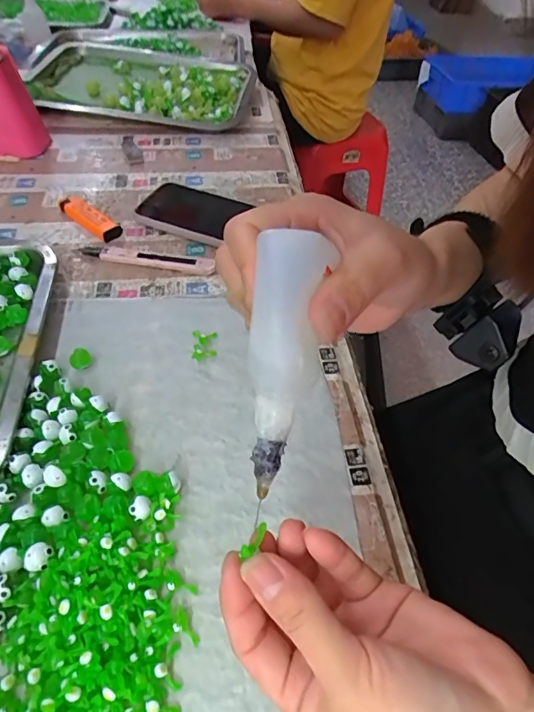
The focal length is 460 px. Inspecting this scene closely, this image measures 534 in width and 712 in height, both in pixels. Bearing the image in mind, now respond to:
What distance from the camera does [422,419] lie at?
1.367 feet

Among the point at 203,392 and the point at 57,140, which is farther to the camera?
the point at 57,140

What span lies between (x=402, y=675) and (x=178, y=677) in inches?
5.31

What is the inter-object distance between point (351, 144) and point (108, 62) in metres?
0.809

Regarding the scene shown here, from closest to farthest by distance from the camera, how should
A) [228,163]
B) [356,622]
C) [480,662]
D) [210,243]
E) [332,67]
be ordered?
1. [480,662]
2. [356,622]
3. [210,243]
4. [228,163]
5. [332,67]

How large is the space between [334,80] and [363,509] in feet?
3.763

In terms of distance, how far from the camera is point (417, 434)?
1.331 ft

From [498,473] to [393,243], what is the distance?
200 millimetres

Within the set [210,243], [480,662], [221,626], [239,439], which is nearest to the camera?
[480,662]

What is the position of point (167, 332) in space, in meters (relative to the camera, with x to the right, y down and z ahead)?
(-0.085, -0.020, 0.393)

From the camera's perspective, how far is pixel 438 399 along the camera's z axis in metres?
0.428

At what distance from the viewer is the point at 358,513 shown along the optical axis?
294 millimetres

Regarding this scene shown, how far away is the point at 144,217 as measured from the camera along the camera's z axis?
486 millimetres

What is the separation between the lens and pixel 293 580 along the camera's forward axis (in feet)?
0.565

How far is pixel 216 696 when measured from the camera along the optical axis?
23.0 centimetres

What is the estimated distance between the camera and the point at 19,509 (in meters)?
0.277

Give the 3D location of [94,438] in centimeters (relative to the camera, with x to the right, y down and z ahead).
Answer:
(-11.6, 5.6, 31.3)

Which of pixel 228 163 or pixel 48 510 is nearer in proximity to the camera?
pixel 48 510

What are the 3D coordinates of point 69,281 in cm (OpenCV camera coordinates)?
(-18.5, -7.0, 43.4)

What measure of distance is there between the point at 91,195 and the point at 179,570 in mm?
425

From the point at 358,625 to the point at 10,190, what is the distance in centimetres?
56.2

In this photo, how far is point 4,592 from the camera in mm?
245

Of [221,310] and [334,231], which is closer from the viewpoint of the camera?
[334,231]
